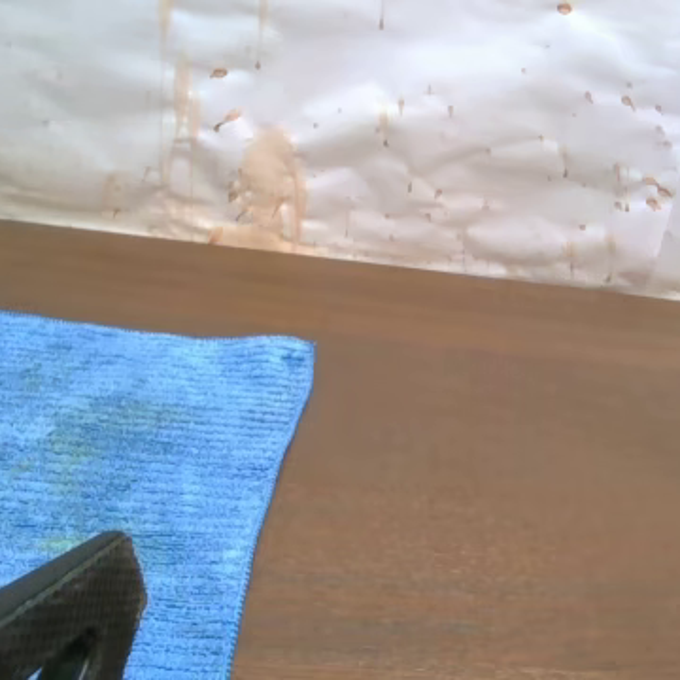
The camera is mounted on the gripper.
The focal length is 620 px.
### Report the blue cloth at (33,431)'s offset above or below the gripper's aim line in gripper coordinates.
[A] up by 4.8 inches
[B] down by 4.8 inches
[B] down by 4.8 inches

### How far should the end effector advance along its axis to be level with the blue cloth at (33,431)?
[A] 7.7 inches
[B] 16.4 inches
[A] 7.7 inches

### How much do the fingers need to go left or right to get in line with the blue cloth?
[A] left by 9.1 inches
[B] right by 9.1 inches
[A] left by 9.1 inches

